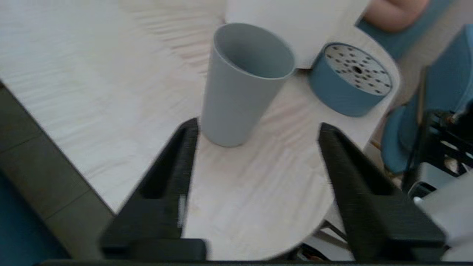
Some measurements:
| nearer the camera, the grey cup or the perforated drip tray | the grey cup |
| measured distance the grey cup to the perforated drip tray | 225 mm |
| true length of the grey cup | 131 mm |
